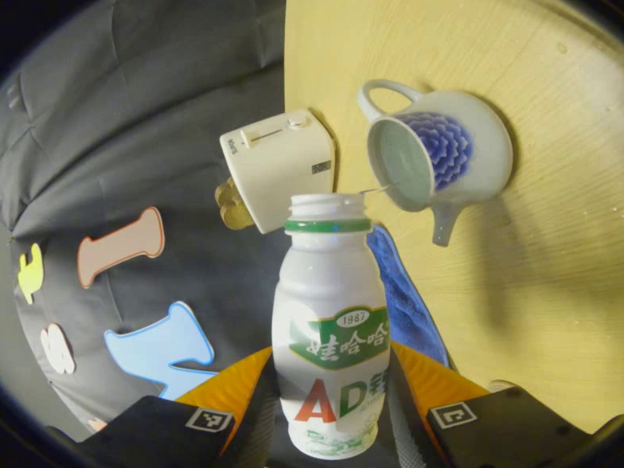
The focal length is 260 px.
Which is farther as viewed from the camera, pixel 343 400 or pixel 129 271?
pixel 129 271

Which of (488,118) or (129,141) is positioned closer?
(488,118)

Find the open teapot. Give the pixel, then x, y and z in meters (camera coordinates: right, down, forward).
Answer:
(440, 155), at (0.052, -0.037, 0.092)

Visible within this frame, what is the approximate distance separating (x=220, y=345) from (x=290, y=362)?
1.572ft

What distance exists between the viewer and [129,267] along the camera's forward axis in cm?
53.6

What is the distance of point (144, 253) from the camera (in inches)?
21.86

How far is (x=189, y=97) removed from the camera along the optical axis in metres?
0.57

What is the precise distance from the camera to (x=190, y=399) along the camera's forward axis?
0.07 meters

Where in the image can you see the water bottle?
[330,329]

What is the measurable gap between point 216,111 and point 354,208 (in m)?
0.73

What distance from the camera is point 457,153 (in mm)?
93

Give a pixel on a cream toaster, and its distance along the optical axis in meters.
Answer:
(281, 169), 0.373 meters

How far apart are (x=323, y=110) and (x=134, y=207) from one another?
0.60 meters

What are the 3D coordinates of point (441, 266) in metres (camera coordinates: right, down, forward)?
(0.138, 0.039, 0.248)

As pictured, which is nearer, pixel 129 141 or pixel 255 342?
pixel 255 342

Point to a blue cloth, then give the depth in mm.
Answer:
[399,288], 365 mm

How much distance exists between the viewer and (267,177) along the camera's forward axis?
1.228 ft

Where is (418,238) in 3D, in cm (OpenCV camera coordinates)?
(12.0, 0.5, 27.4)

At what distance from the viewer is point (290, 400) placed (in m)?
0.10

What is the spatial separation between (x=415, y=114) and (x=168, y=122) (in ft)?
2.49

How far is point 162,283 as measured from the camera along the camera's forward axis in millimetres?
528
